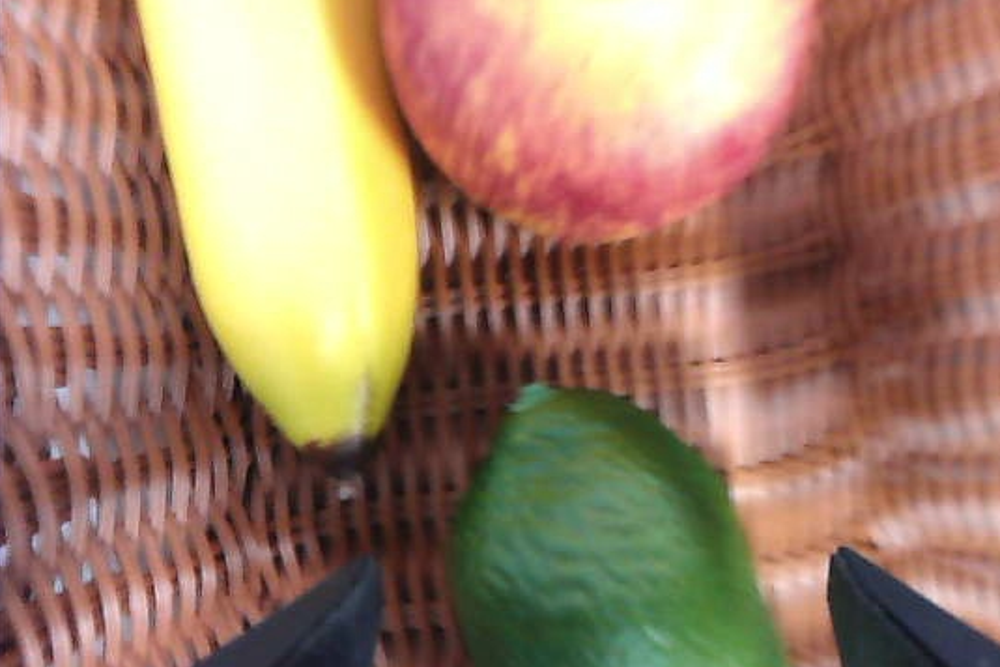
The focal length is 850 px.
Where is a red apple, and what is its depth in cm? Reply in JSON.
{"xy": [595, 64], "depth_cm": 11.8}
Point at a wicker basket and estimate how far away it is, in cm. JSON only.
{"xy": [931, 354], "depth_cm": 16.6}
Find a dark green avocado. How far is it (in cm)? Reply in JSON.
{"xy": [621, 623], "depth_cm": 13.0}
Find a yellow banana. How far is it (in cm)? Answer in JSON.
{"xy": [275, 167], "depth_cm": 13.8}
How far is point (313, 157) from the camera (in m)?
0.139
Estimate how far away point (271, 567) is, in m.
0.179
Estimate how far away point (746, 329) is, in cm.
18.6
